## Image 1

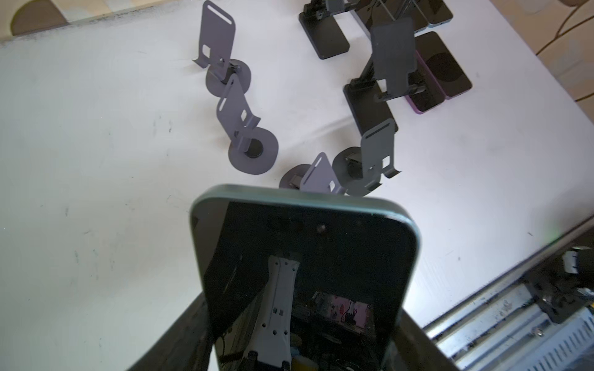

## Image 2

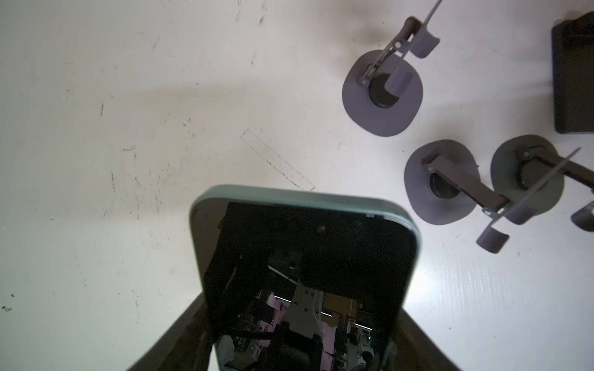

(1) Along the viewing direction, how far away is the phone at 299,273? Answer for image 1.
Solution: 6.9 centimetres.
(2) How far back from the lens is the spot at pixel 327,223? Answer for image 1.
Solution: 6.1 centimetres.
